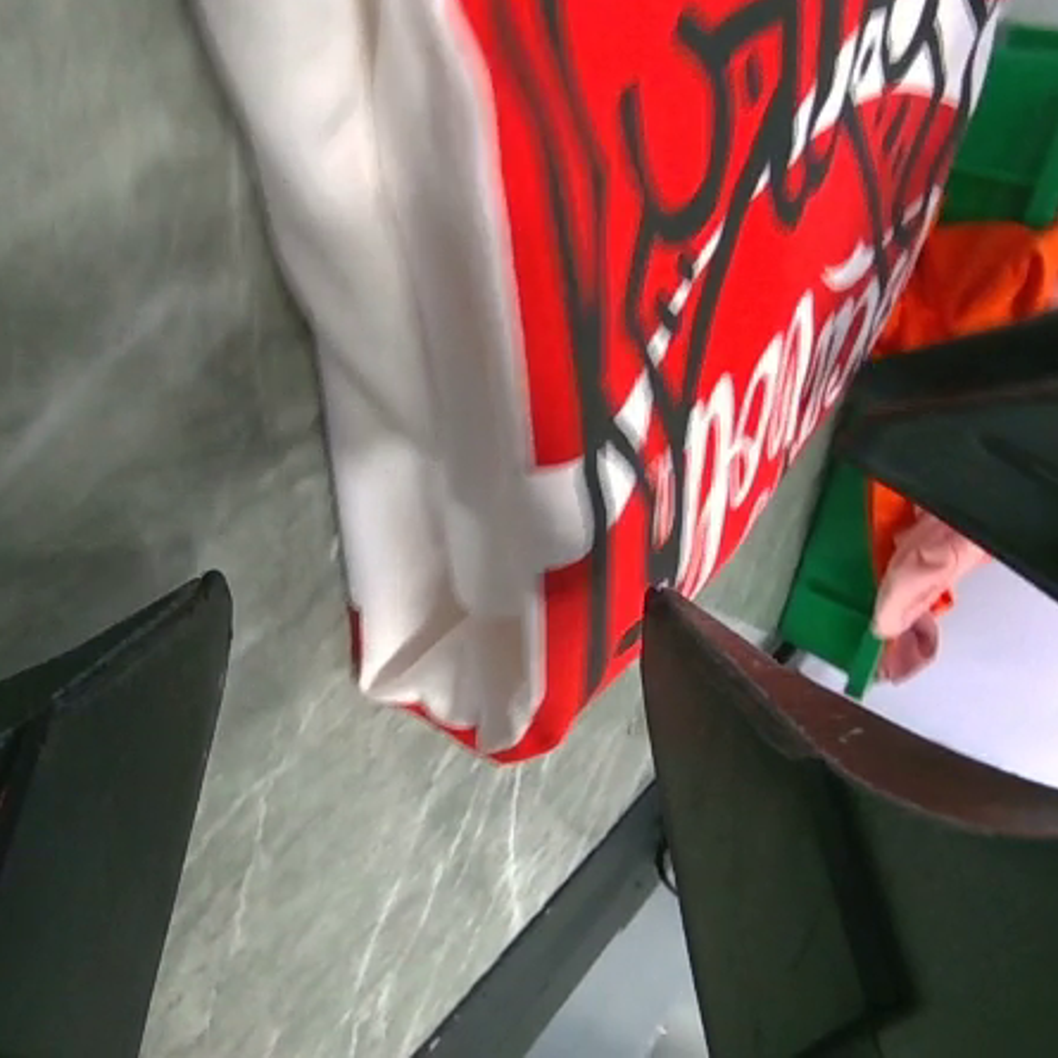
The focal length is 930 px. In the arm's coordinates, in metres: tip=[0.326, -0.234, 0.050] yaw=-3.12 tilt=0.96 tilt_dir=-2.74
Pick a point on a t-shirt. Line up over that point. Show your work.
T-shirt: at (602, 172)
Where the gripper would land: (267, 520)
Gap right in the image ≈ 0.049 m
Gap up in the image ≈ 0.058 m
Image right, in the arm's axes = (cos(yaw), sin(yaw)) = (cos(-3.12), sin(-3.12)) = (-1.000, -0.022)
Image up, in the arm's axes = (-sin(yaw), cos(yaw)) = (0.022, -1.000)
Move = gap right · image right + gap up · image up = 0.049 · (-1.000, -0.022) + 0.058 · (0.022, -1.000) = (-0.048, -0.059) m
Goal = tip + move = (0.326, -0.234) + (-0.048, -0.059) = (0.278, -0.293) m
Distance to move = √((-0.048)² + (-0.059)²) = 0.076 m
Lined up before moving (within 0.02 m)? 0.076 ≥ 0.02, so no
